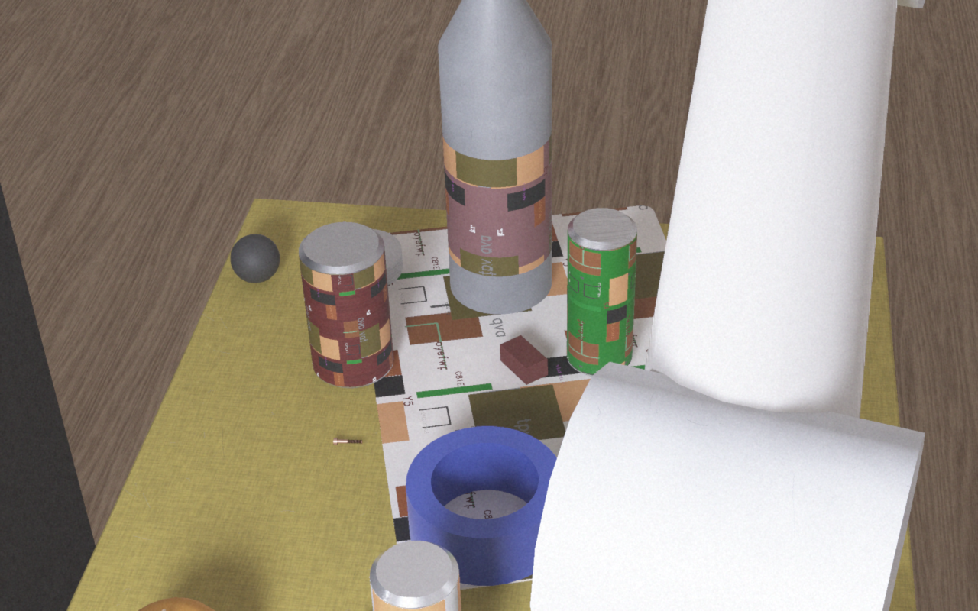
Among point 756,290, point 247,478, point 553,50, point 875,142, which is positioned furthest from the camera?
point 553,50

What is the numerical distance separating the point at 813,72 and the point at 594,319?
0.612 meters

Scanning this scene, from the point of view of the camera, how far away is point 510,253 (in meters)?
1.291

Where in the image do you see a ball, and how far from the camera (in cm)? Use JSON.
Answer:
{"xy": [254, 258], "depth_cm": 134.7}

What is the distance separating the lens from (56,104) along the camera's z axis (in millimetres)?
3470

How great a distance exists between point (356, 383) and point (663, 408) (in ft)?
2.395

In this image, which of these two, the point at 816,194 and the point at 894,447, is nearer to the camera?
the point at 894,447

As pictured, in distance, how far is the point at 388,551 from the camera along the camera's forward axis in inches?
37.15

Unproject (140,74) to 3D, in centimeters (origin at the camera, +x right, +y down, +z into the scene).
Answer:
(-78.7, -52.3, 356.3)

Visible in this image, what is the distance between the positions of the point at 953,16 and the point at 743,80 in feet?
10.690

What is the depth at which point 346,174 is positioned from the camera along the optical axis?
3.221 m

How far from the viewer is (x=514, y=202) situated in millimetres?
1261

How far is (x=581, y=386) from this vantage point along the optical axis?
1256mm

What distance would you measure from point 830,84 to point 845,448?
0.167 meters

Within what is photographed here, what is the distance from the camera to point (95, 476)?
2.546 metres

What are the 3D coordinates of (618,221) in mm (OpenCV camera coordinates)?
(99, -64, 1201)

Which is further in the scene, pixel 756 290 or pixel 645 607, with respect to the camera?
pixel 756 290

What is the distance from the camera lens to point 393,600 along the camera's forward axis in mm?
916
